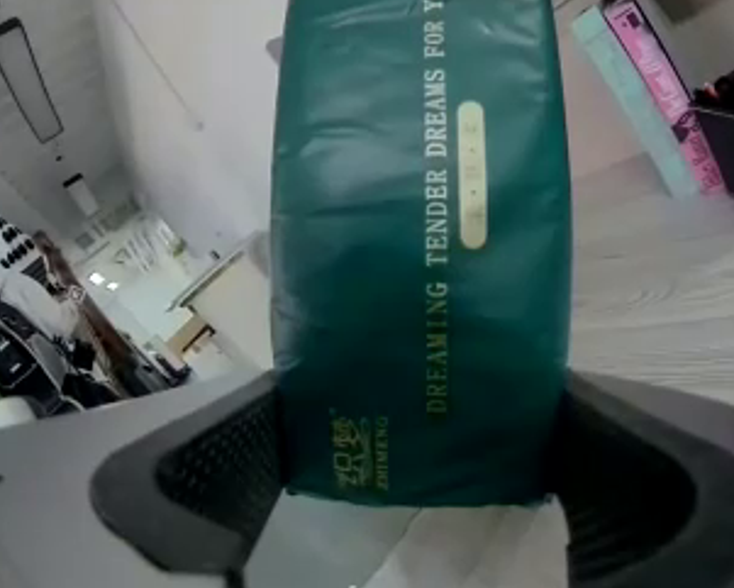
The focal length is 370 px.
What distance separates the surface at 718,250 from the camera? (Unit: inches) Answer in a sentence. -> The camera sees the surface at 718,250 at a depth of 10.4 inches.
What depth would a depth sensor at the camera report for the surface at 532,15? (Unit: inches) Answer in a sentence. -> As far as I can tell, the surface at 532,15 is 2.8 inches from the camera.
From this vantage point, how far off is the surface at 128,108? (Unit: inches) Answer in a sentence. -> As far as I can tell, the surface at 128,108 is 89.8 inches from the camera.
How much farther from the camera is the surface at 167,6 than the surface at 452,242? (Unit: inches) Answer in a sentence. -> The camera's distance to the surface at 167,6 is greater than its distance to the surface at 452,242 by 38.3 inches.
